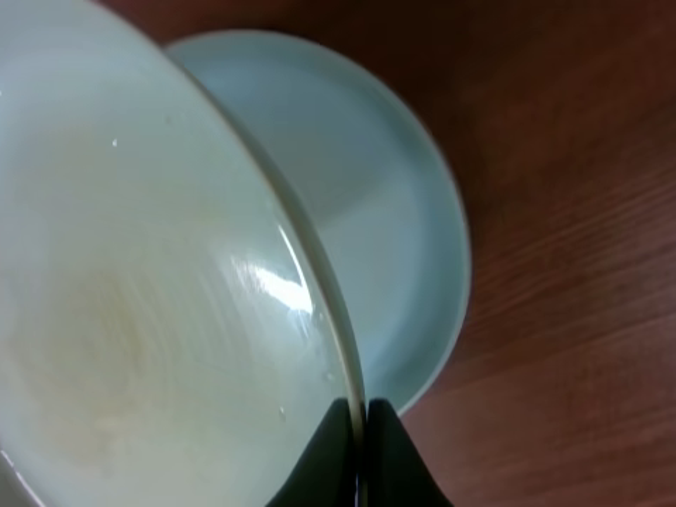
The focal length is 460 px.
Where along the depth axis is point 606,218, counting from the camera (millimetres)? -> Around 179 millimetres
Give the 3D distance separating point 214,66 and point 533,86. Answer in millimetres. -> Around 122 millimetres
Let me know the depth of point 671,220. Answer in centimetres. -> Around 17.4 centimetres
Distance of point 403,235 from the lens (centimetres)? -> Around 19.4 centimetres
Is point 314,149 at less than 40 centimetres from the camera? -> Yes
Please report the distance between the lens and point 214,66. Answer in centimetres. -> Around 17.3 centimetres
